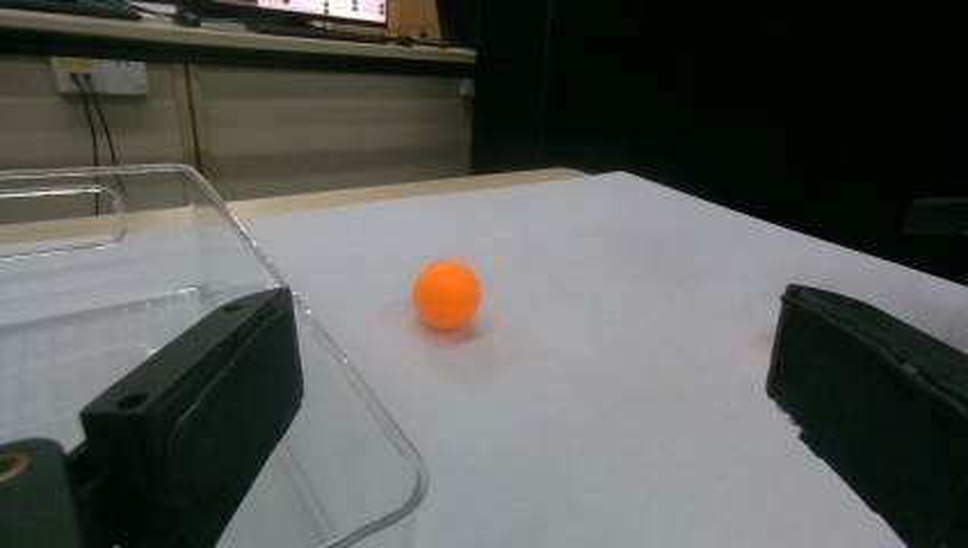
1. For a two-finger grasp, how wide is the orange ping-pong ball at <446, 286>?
3.8 cm.
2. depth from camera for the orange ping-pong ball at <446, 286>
28.0 cm.
